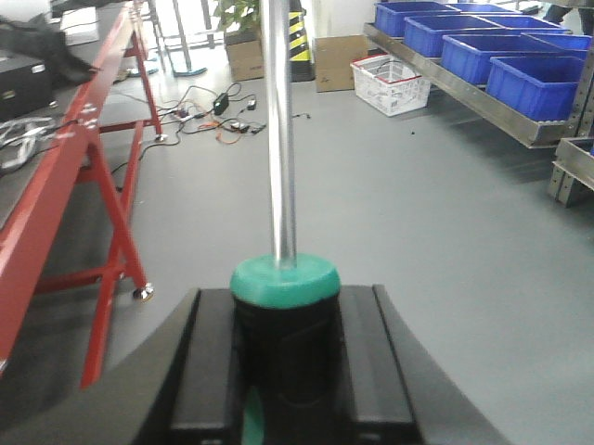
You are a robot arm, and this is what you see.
Query: What's the depth to the point at <290, 338>? I need it in centimetres. Round it. Format: JSON
Result: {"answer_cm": 10}
Query: depth from camera for the point at <419, 191>
I need it in centimetres. Round it. Format: JSON
Result: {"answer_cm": 213}
Query: what depth is the point at <335, 91> at
I need it in centimetres. Round it. Format: JSON
Result: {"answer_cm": 326}
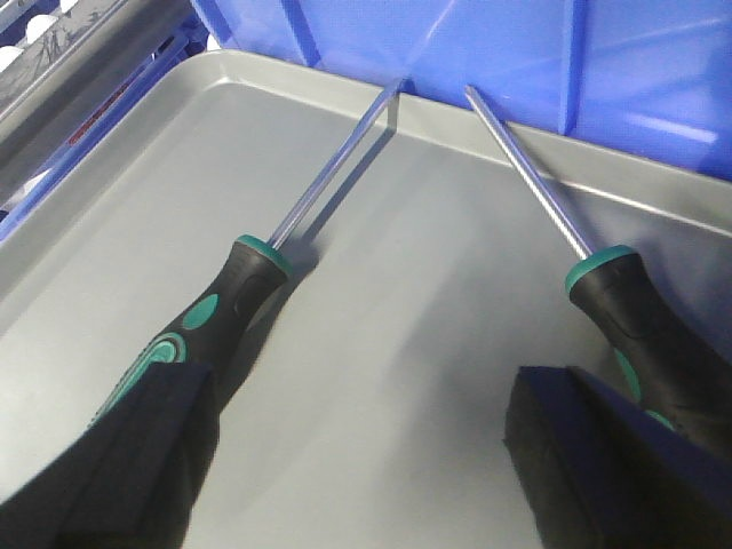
Query: What's the depth to the point at <96, 28>? I need it in centimetres. Round it. Format: JSON
Result: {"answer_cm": 34}
Query: depth from camera for the point at <285, 469>
I need it in centimetres. Round it. Format: JSON
Result: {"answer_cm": 20}
Query: what depth is the point at <695, 512> at
I need it in centimetres. Round it. Format: JSON
Result: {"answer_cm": 6}
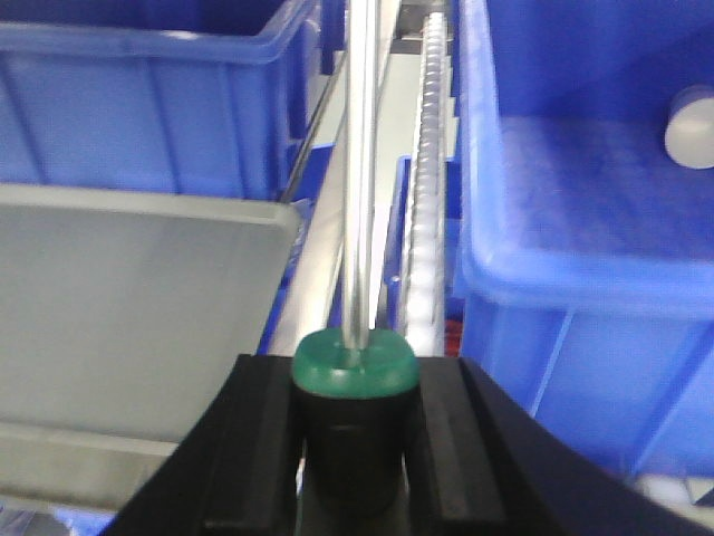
Query: What's the depth to the point at <354, 179>? I need it in centimetres. Round it. Format: JSON
Result: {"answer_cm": 11}
Query: depth from camera for the point at <451, 367>
I need it in centimetres. Round it. Format: JSON
Result: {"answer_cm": 11}
Query: what depth is the point at <324, 24> at
I need it in centimetres. Round it. Format: JSON
Result: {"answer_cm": 71}
